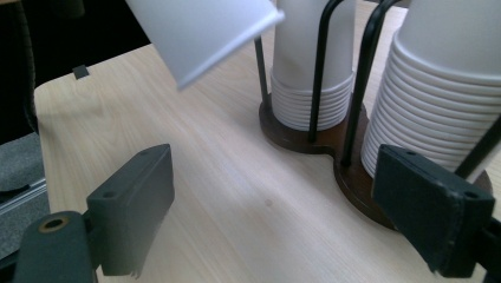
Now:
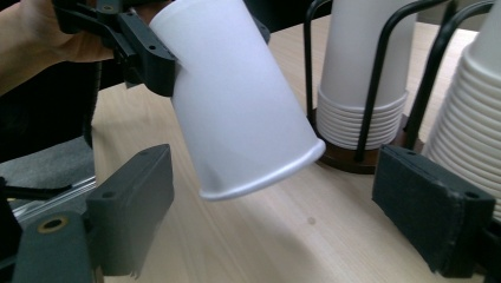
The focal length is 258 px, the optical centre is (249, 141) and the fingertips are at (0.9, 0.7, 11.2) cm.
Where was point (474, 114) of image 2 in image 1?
[403, 95]
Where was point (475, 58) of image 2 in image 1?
[403, 42]
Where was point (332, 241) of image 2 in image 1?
[288, 220]
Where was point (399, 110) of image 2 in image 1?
[347, 91]
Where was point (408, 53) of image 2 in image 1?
[351, 32]
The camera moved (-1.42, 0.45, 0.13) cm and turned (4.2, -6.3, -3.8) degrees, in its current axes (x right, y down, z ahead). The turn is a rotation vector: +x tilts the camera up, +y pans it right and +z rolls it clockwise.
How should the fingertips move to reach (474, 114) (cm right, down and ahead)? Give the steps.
In image 1: (403, 95)
Lens distortion: small
Corrected for the turn = (403, 95) rotated by (-4.2, 6.3, 3.8) degrees = (445, 123)
Parallax in x = 445 - 474 = -29 px
Pixels from centre = 445 - 249 = 196 px
Depth = (focal length · move right - pixels from centre · move ahead) / parallax = (258 · (-1.42) - 196 · 0.13) / (-29) = (-366.36 - 25.48) / (-29) = -391.84 / (-29) = 13.5 cm
Right of the camera = (x - centre x) · depth / focal length = (474 - 249) · 13.5 / 258 = 11.8 cm
Down from the camera = (y - centre y) · depth / focal length = (114 - 141) · 13.5 / 258 = -1.4 cm
From the fingertips = (right, down, depth) - fingertips = (11.8, -1.4, 13.5) - (0.9, 0.7, 11.2) = (10.9, -2.1, 2.3) cm
Between the fingers? no
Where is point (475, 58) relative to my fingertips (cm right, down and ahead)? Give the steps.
In image 1: (403, 42)
Lens distortion: small
Corrected for the turn = (403, 42) rotated by (-4.2, 6.3, 3.8) degrees = (446, 68)
Parallax in x = 446 - 475 = -29 px
Pixels from centre = 446 - 249 = 197 px
Depth = (focal length · move right - pixels from centre · move ahead) / parallax = (258 · (-1.42) - 197 · 0.13) / (-29) = (-366.36 - 25.61) / (-29) = -391.97 / (-29) = 13.5 cm
Right of the camera = (x - centre x) · depth / focal length = (475 - 249) · 13.5 / 258 = 11.8 cm
Down from the camera = (y - centre y) · depth / focal length = (58 - 141) · 13.5 / 258 = -4.3 cm
From the fingertips = (right, down, depth) - fingertips = (11.8, -4.3, 13.5) - (0.9, 0.7, 11.2) = (10.9, -5.0, 2.3) cm
Between the fingers? no
